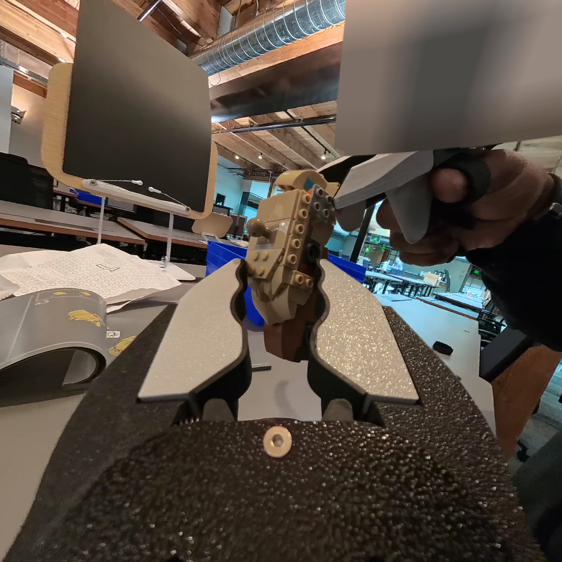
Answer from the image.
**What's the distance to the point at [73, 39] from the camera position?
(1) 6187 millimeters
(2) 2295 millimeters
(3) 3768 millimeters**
3

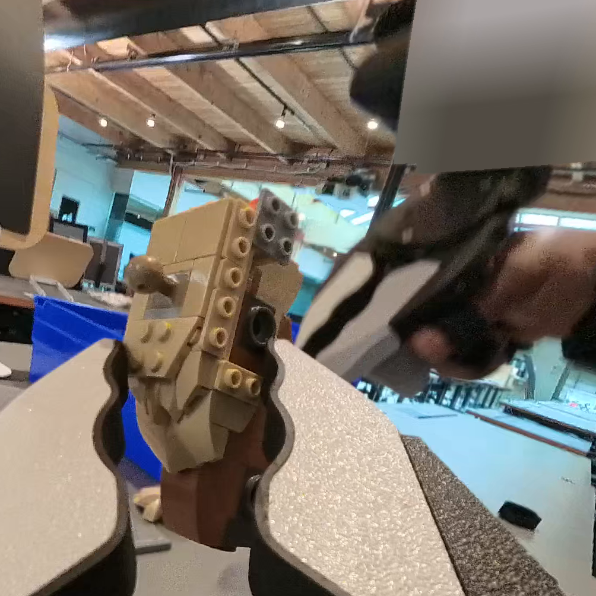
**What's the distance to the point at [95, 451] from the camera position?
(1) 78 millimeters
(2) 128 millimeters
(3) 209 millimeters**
1

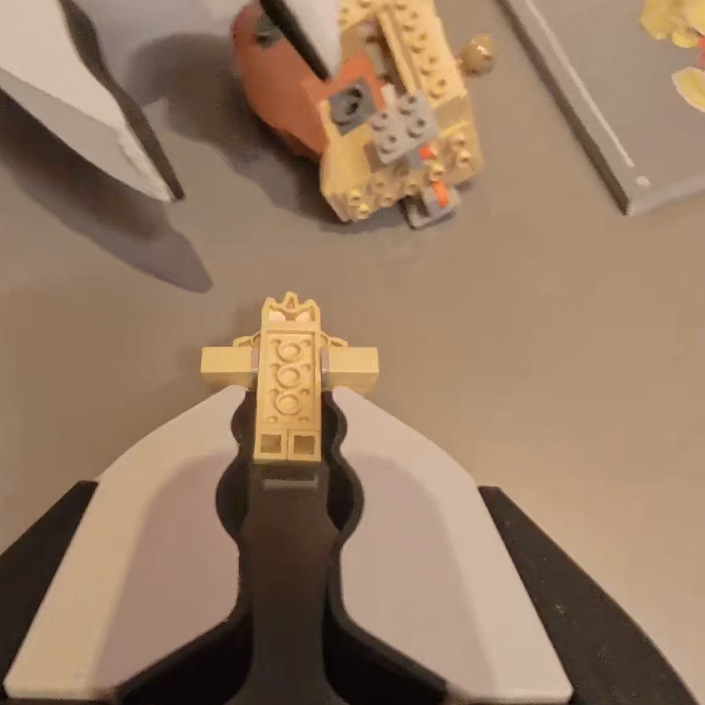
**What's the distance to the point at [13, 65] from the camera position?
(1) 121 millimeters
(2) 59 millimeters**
1

